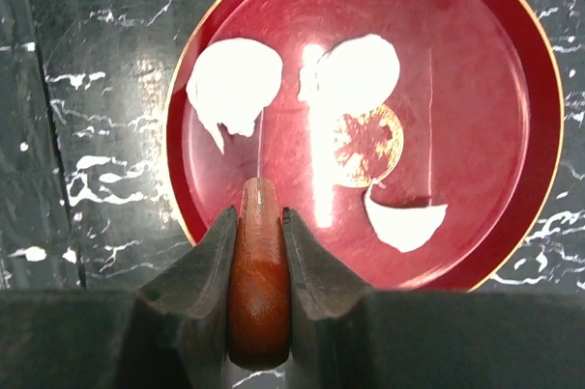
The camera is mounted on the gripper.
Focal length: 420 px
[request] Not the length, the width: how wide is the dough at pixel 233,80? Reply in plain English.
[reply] Side to side, the width of the dough at pixel 233,80 is about 6.0 cm.
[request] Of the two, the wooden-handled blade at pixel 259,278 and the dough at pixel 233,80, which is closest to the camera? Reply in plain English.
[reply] Checking the wooden-handled blade at pixel 259,278 against the dough at pixel 233,80, the one with less depth is the wooden-handled blade.
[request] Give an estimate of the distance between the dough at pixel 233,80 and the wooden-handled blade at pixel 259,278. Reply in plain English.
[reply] Straight-line distance, the dough at pixel 233,80 to the wooden-handled blade at pixel 259,278: 23.6 cm.
